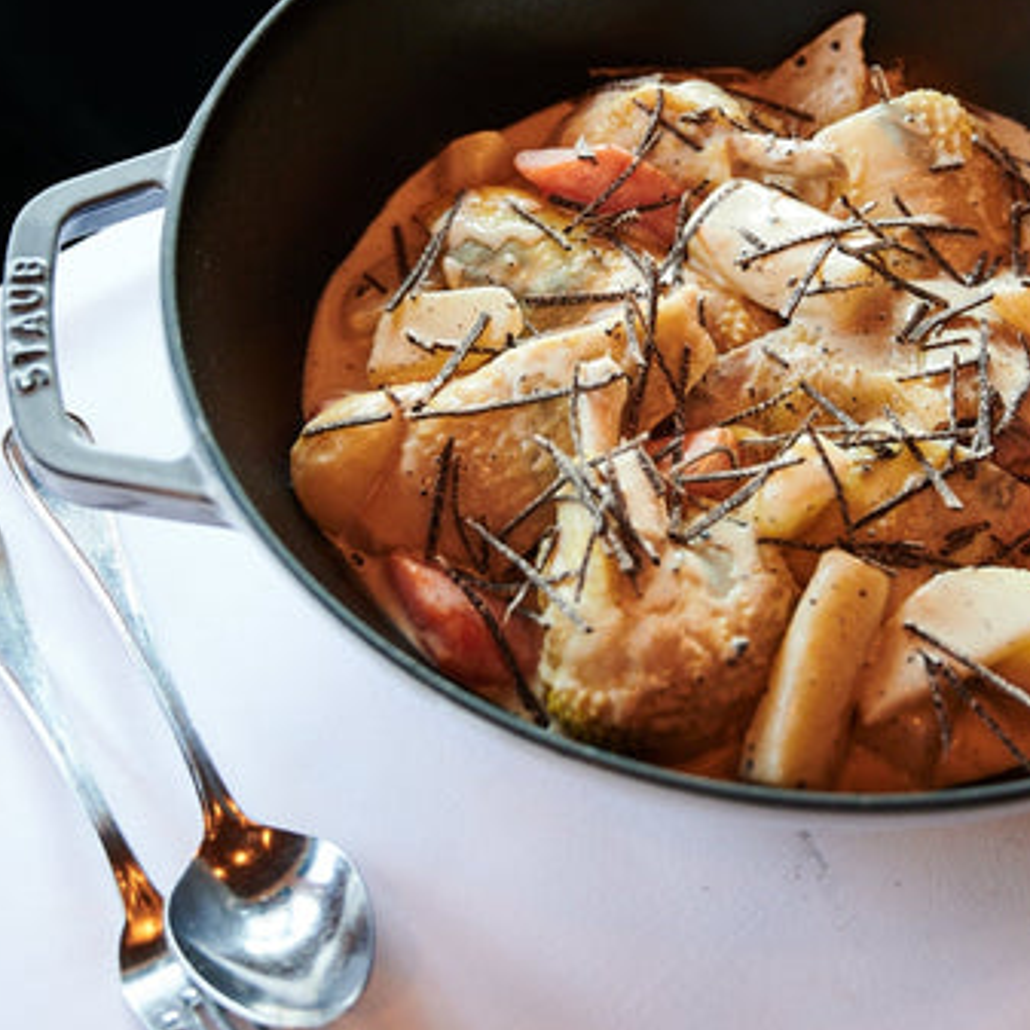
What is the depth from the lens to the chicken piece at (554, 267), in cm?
57.3
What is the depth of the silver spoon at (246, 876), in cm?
46.8
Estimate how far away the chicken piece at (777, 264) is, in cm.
55.9
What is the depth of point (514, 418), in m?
0.517
